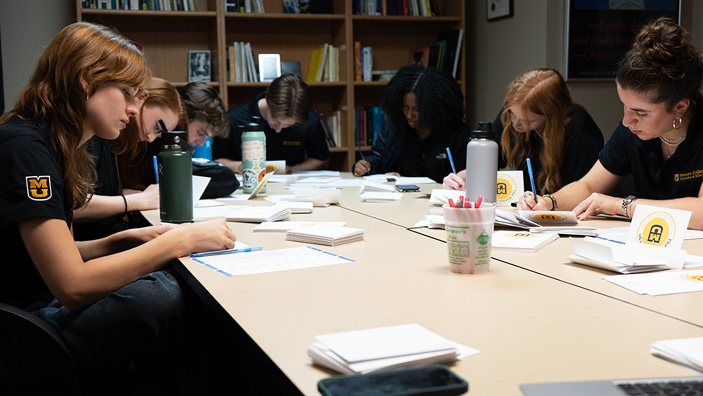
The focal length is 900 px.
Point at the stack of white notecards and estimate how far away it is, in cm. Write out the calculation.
Pixel: (384, 349)
Edges: (308, 352), (478, 350)
Size in the image = √((478 - 308)² + (352 - 350)²) = 170 px
Real size ≈ 23.5 cm
Distance = focal length × real size / size in the image = 900 × 23.5 / 170 = 124.4 cm
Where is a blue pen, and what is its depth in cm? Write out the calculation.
Pixel: (227, 251)
Edges: (190, 256), (263, 248)
Size in the image = √((263 - 190)² + (256 - 248)²) = 73 px
Real size ≈ 15.2 cm
Distance = focal length × real size / size in the image = 900 × 15.2 / 73 = 187.4 cm
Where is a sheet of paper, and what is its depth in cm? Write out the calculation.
Pixel: (271, 260)
Edges: (190, 259), (355, 260)
Size in the image = √((355 - 190)² + (260 - 259)²) = 165 px
Real size ≈ 32.2 cm
Distance = focal length × real size / size in the image = 900 × 32.2 / 165 = 175.6 cm
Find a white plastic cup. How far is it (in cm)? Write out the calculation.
Pixel: (469, 238)
Edges: (467, 273), (470, 208)
Size in the image = √((470 - 467)² + (273 - 208)²) = 65 px
Real size ≈ 11.6 cm
Distance = focal length × real size / size in the image = 900 × 11.6 / 65 = 160.6 cm
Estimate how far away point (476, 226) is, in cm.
160.4
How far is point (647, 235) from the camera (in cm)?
176.6
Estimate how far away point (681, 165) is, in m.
2.265
